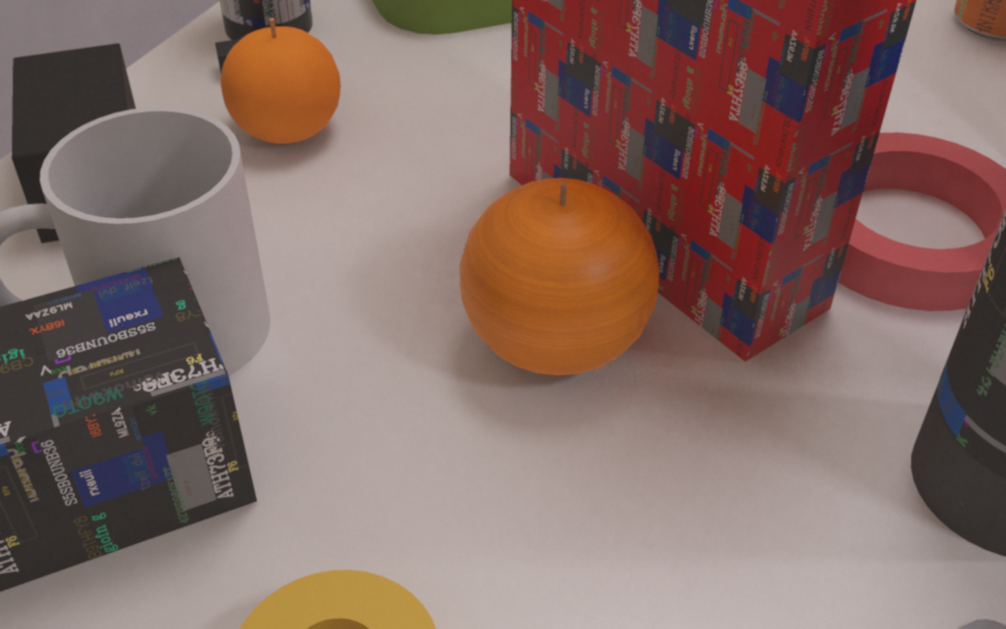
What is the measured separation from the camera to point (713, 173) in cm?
47.3

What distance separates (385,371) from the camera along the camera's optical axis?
505mm

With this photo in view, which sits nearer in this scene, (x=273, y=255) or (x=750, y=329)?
(x=750, y=329)

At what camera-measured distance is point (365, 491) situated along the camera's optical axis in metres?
0.458

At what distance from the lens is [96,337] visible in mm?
416

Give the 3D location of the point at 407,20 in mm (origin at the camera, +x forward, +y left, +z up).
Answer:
(708, 58, 179)

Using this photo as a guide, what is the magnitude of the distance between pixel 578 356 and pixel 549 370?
0.68 inches

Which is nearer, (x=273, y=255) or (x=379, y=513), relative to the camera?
(x=379, y=513)

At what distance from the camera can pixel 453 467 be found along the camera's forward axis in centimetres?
46.7

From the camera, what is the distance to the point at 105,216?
50.4 cm

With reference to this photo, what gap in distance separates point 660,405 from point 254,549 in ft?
0.580

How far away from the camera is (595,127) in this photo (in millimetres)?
526

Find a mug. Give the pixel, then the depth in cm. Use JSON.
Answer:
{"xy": [152, 182], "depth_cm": 50.9}

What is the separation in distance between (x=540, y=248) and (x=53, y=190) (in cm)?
19.3

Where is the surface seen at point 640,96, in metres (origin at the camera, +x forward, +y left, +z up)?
(0.490, -0.058, 0.092)

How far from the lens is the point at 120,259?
0.444 m

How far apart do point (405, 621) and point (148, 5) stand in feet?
2.826

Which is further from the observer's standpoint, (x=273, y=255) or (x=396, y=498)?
(x=273, y=255)
